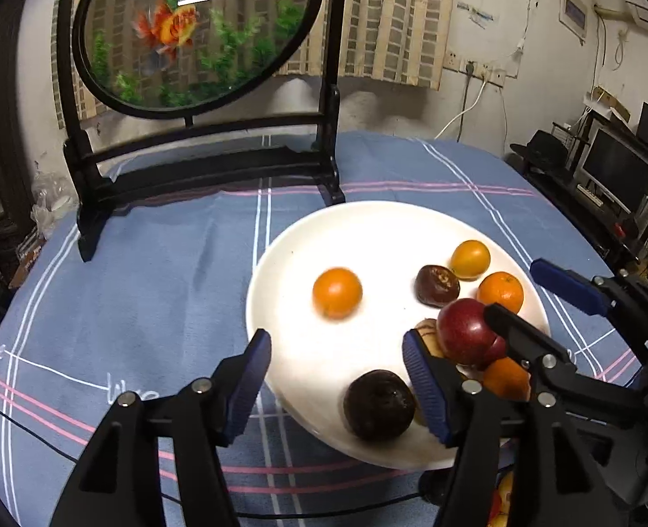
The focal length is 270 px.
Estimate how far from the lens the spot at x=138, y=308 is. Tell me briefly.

The camera is 206 mm from the spot at x=138, y=308.

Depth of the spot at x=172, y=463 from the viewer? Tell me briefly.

Around 115 mm.

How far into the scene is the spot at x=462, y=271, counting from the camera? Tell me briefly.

Roughly 236 mm.

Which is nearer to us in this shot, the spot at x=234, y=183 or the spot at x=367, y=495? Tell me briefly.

That would be the spot at x=367, y=495.

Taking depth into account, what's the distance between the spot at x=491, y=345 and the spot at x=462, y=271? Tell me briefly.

Looks like 116 mm.

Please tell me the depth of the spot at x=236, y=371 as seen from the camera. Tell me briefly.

Around 86 mm.

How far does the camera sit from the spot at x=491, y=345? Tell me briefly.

Approximately 133 mm.

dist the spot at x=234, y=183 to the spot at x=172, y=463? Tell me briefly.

Close to 340 mm.

